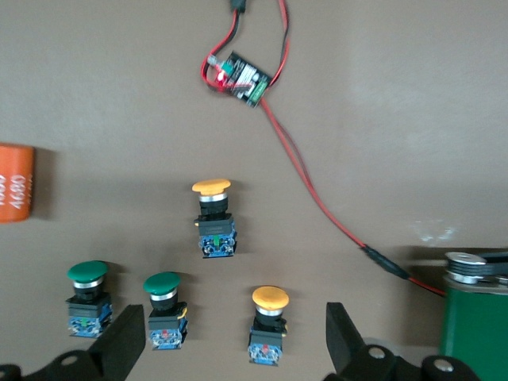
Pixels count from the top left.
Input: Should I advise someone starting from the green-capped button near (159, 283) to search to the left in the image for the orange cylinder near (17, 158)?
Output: yes
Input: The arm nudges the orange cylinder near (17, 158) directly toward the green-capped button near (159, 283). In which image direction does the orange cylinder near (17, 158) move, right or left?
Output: right
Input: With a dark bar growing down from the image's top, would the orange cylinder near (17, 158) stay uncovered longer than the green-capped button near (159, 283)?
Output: no
